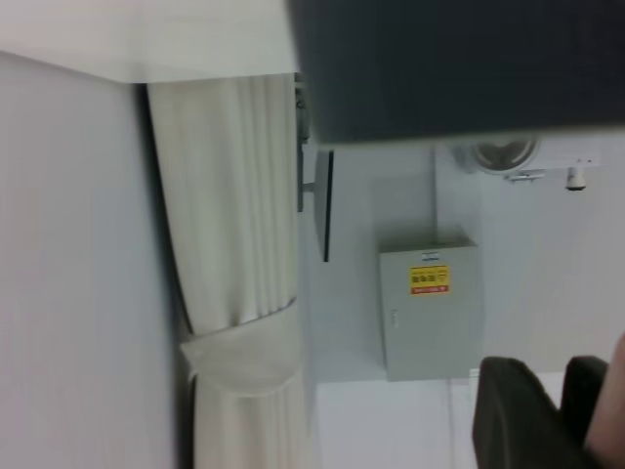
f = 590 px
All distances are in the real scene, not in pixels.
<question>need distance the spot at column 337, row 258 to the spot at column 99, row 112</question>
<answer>255.7 centimeters</answer>
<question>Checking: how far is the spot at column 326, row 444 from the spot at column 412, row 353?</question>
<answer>73.5 centimeters</answer>
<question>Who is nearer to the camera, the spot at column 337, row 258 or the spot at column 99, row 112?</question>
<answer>the spot at column 99, row 112</answer>
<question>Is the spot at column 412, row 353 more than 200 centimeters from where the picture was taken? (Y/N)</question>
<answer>Y</answer>
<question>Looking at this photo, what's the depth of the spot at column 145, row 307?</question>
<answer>72.8 centimeters</answer>
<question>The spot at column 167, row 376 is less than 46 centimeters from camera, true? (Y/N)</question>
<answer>N</answer>
